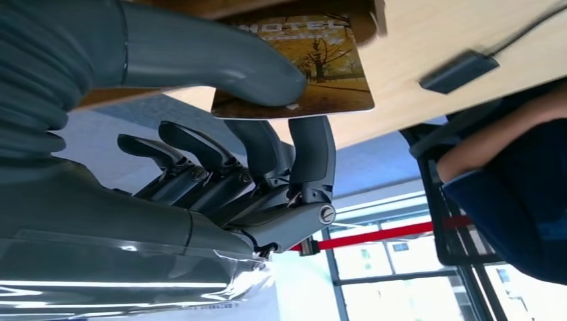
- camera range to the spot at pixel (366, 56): 0.31 meters
